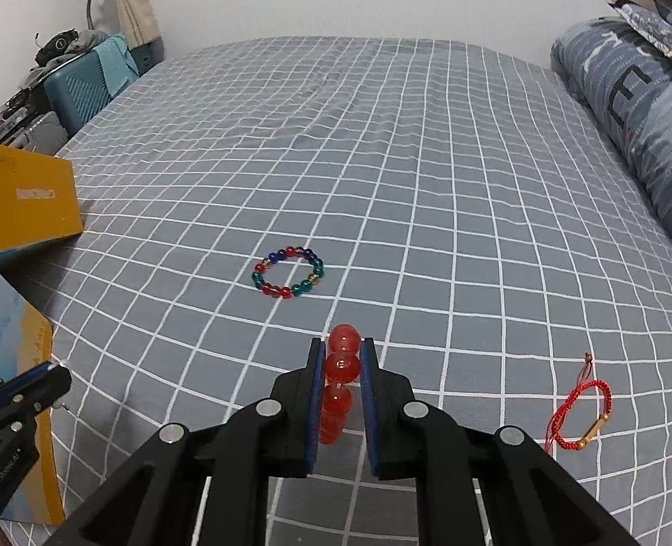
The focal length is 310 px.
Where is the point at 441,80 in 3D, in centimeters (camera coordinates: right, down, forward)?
(24.8, -46.0, 61.3)

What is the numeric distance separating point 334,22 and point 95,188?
0.84m

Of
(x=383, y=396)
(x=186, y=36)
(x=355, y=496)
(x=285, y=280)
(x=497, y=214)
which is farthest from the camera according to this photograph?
(x=186, y=36)

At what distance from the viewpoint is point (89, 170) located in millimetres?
501

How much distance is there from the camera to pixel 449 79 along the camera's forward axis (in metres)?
0.61

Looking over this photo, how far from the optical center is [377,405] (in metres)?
0.08

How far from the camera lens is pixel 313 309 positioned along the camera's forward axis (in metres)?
0.27

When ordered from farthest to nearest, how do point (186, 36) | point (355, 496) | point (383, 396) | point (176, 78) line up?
point (186, 36) > point (176, 78) > point (355, 496) > point (383, 396)

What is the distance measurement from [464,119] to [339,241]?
1.349 ft

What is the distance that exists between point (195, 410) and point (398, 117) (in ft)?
1.81

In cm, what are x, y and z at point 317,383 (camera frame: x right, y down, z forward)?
(-0.5, 3.2, 8.8)

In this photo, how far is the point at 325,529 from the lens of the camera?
0.503 feet

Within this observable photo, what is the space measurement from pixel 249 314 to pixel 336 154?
0.28m

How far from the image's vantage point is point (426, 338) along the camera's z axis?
0.24 meters

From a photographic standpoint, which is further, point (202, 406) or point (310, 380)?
point (202, 406)

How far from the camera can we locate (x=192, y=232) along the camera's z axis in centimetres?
34.1

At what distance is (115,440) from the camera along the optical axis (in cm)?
18.5

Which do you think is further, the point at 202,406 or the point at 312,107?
the point at 312,107

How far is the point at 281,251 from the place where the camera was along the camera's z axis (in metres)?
0.31

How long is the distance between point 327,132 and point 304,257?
11.03 inches

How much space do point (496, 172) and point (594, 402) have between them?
349 millimetres

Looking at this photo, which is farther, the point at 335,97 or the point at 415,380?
the point at 335,97

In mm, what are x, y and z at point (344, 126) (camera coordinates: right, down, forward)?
(13, -253, 500)
